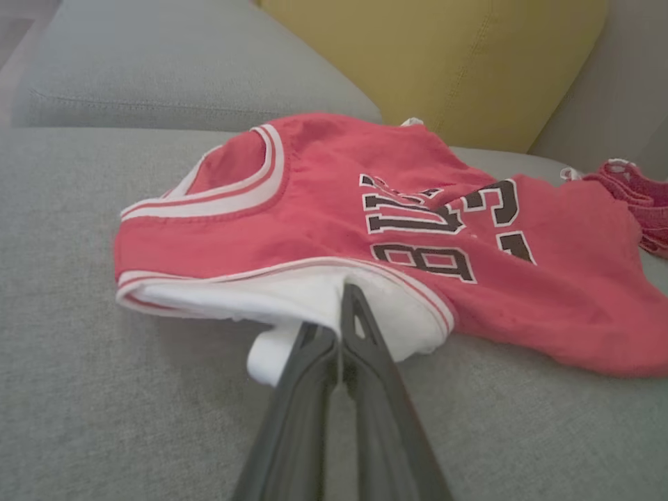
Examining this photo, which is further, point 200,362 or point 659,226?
point 659,226

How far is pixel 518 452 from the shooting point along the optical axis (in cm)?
15.1

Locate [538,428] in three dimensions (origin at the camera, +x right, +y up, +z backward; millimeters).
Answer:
(102, -89, -162)

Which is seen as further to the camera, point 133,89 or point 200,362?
point 133,89

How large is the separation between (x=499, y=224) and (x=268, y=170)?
17.7 cm

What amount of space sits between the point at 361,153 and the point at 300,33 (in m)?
0.90

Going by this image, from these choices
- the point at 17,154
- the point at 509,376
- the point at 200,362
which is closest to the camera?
the point at 200,362

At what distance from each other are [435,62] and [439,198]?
0.43m

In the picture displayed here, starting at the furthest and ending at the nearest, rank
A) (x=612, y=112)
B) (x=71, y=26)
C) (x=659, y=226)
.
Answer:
(x=612, y=112), (x=71, y=26), (x=659, y=226)

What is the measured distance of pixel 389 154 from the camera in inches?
12.21

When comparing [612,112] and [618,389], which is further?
[612,112]

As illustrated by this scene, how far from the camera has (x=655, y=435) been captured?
0.18 meters

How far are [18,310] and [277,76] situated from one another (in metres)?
0.52

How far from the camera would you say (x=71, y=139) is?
261 millimetres

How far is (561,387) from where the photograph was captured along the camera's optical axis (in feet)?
0.60

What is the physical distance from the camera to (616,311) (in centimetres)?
23.1

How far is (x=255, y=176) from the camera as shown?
22.3 centimetres

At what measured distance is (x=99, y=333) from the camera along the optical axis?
14.2 centimetres

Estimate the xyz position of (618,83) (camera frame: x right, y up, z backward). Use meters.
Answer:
(0.523, 0.308, -0.608)

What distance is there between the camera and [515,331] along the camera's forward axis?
18.7 centimetres

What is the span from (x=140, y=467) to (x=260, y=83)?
1.748ft

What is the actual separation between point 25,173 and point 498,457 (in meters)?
0.32

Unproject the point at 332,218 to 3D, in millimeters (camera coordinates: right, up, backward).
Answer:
(-1, 20, -213)
